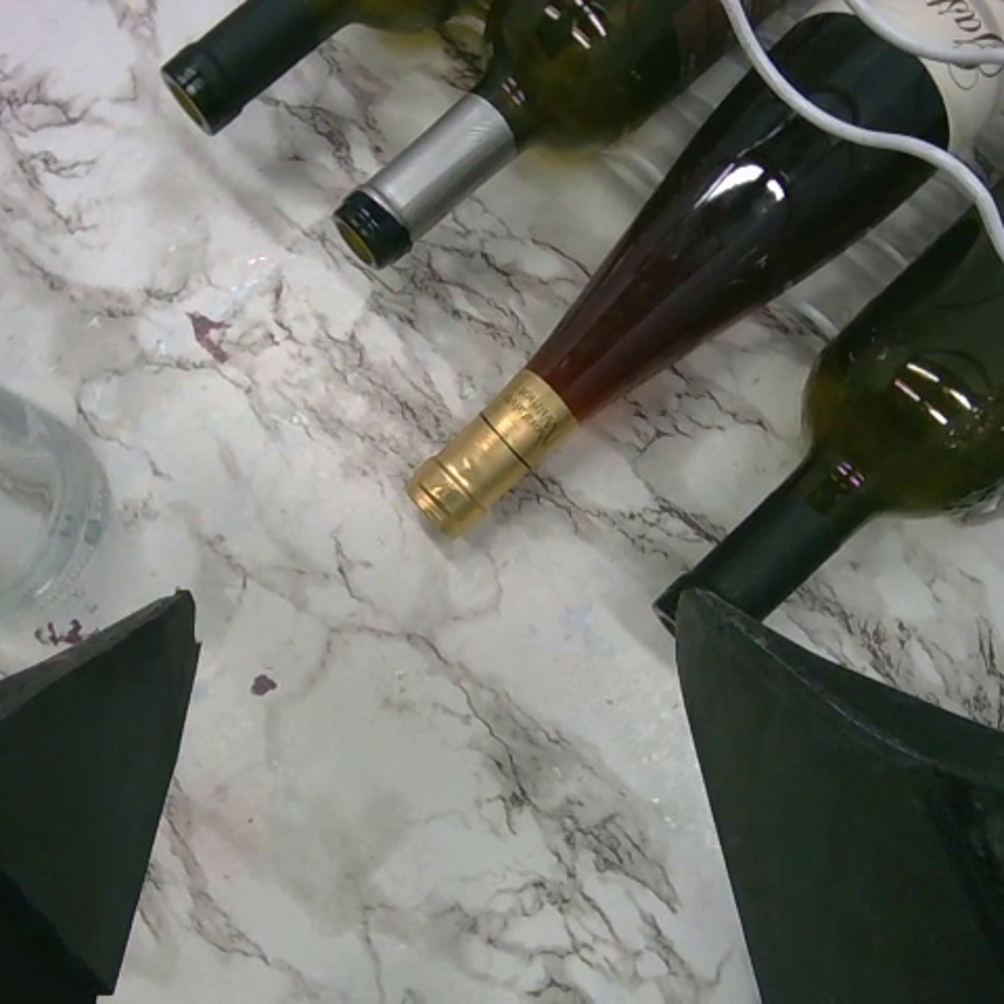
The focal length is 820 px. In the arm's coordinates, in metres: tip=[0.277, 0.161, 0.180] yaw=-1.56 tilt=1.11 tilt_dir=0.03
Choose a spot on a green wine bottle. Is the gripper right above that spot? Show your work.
Green wine bottle: pixel (948, 385)
Going straight down, the gripper lands at: (469, 666)
Error right in the picture ≈ 0.154 m
Error up in the picture ≈ 0.078 m
Picture right, in the arm's axes = (cos(yaw), sin(yaw)) = (cos(-1.56), sin(-1.56)) = (0.011, -1.000)
Picture up, in the arm's axes = (-sin(yaw), cos(yaw)) = (1.000, 0.011)
Move = error right × picture right + error up × picture up = 0.154 × (0.011, -1.000) + 0.078 × (1.000, 0.011) = (0.080, -0.153) m
Target = tip + move = (0.277, 0.161) + (0.080, -0.153) = (0.357, 0.008) m
Length of the move = √(0.080² + (-0.153)²) = 0.173 m
Lined up (within 0.02 m)? 0.173 ≥ 0.02, so no
